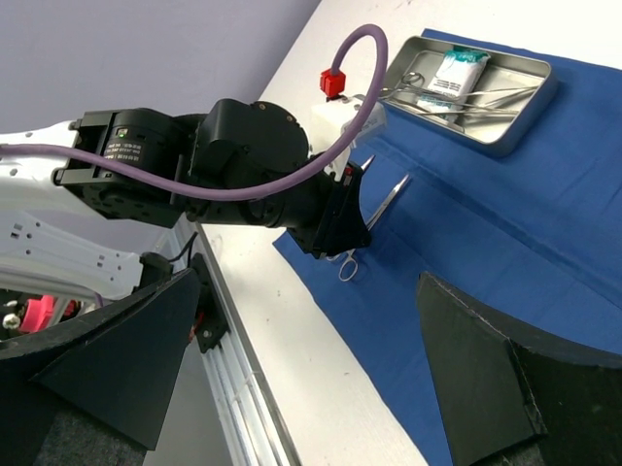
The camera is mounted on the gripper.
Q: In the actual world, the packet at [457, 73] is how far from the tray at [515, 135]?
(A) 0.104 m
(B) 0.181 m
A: (A)
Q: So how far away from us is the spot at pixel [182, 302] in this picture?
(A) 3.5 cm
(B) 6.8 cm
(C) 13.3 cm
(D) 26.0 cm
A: (C)
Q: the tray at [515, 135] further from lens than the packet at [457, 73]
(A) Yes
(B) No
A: (B)
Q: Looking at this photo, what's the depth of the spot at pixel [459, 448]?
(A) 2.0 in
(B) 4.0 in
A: (B)
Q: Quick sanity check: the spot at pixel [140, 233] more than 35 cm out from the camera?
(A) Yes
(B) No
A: (A)
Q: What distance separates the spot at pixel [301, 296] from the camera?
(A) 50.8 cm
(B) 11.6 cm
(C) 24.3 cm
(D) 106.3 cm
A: (A)
